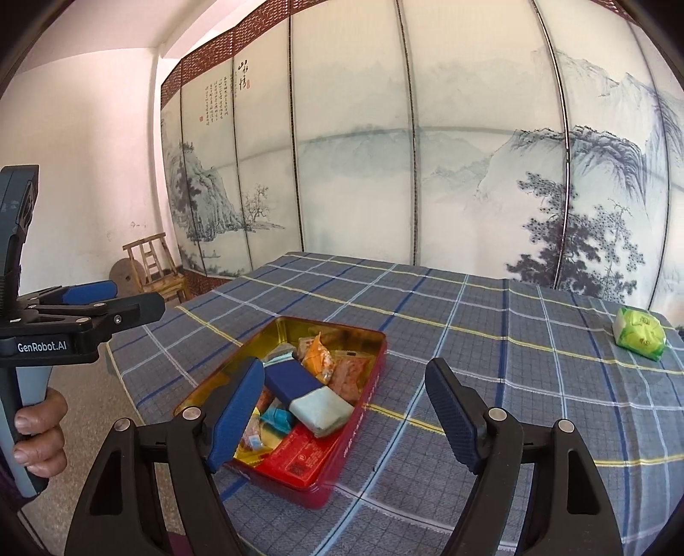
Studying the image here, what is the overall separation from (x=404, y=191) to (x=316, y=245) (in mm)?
439

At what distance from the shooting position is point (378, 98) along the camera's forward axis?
0.708 metres

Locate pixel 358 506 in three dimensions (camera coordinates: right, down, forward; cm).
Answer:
(1.4, 19.1, 17.5)

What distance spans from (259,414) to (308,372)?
0.077 meters

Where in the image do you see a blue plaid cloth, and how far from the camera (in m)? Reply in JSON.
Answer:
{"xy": [492, 342], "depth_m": 0.377}

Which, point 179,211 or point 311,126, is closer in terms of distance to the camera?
point 311,126

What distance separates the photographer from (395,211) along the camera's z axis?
2.781 feet

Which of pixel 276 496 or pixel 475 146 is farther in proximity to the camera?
pixel 475 146

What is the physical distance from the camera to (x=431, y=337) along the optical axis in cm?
41.2

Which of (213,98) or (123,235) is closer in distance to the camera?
(213,98)

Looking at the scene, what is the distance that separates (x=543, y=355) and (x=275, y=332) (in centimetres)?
43.6

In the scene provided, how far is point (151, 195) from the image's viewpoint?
2308 millimetres

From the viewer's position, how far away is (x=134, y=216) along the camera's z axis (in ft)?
7.212

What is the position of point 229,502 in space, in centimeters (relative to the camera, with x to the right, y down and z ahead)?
(-10.6, 19.9, 17.0)

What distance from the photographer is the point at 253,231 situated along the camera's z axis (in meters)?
1.338

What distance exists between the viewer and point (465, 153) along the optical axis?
0.649 metres

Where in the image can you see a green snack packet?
[640,334]

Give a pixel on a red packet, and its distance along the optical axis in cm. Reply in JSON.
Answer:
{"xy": [299, 458], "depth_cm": 21.3}

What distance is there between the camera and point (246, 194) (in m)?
1.274

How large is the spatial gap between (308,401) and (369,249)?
76.4 cm

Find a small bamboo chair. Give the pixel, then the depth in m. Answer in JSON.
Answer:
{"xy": [156, 267], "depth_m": 1.817}
